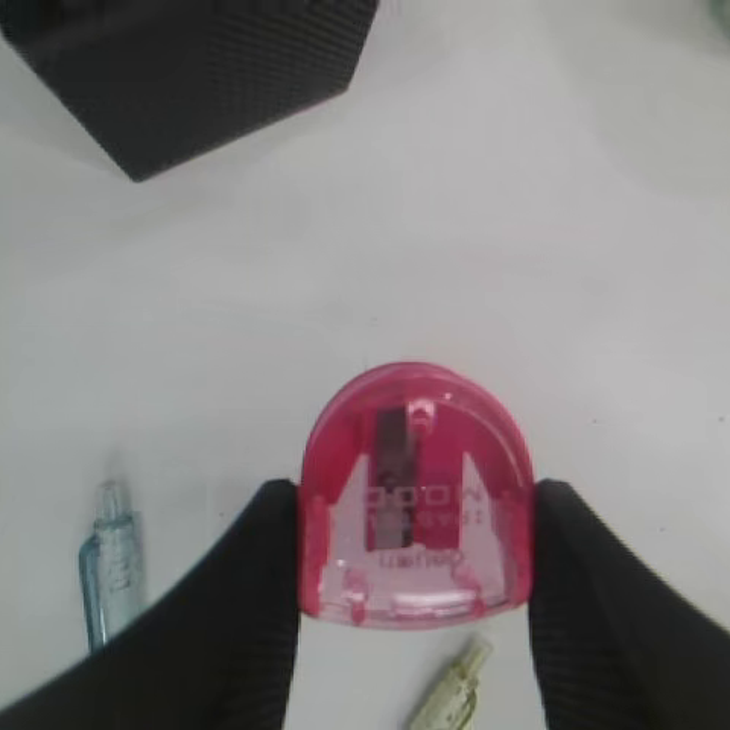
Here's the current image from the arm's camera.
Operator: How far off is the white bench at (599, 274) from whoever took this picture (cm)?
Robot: Close to 25.0 cm.
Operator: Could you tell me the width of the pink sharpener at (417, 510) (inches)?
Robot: 1.4 in
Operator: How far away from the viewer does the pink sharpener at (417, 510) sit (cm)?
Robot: I'd estimate 11.7 cm.
